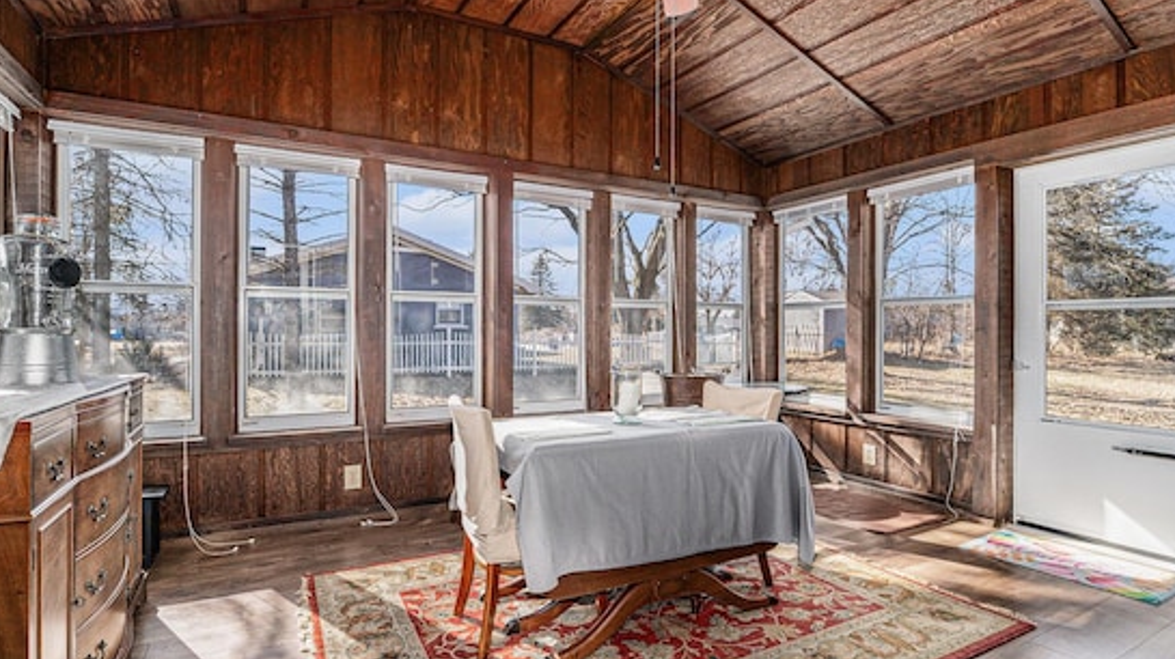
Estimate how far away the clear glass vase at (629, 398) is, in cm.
308.8
